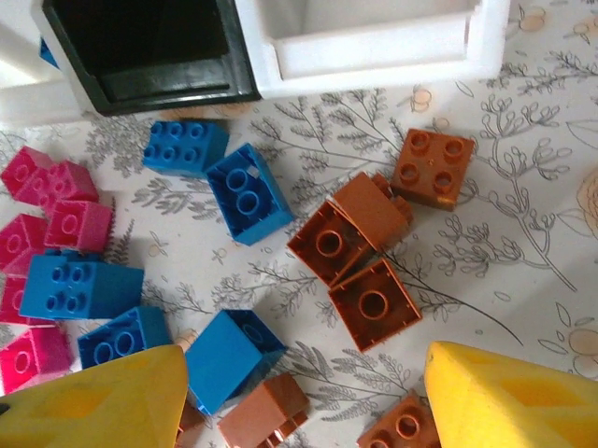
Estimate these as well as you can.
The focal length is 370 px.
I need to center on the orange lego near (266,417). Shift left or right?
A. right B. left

B. left

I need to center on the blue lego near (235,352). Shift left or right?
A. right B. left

B. left

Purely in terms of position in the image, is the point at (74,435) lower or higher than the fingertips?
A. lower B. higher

A. lower

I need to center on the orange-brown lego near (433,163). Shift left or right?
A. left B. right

B. right

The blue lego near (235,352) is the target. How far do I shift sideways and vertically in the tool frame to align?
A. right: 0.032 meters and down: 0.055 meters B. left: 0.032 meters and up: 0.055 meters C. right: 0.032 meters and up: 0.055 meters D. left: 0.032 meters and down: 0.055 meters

D. left: 0.032 meters and down: 0.055 meters

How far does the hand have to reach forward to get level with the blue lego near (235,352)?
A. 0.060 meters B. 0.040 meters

A. 0.060 meters

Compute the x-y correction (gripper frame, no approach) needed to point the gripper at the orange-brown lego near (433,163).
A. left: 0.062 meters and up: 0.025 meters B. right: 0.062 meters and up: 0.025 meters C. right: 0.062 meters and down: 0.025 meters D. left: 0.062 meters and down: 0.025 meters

B. right: 0.062 meters and up: 0.025 meters

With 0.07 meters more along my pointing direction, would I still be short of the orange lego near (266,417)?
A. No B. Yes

A. No

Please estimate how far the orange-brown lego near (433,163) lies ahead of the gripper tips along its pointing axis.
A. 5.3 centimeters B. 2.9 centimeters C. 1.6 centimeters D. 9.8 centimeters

D. 9.8 centimeters

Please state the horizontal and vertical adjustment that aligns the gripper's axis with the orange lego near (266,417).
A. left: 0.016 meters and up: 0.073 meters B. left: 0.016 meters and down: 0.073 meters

B. left: 0.016 meters and down: 0.073 meters

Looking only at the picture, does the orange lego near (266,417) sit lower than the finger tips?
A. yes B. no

A. yes

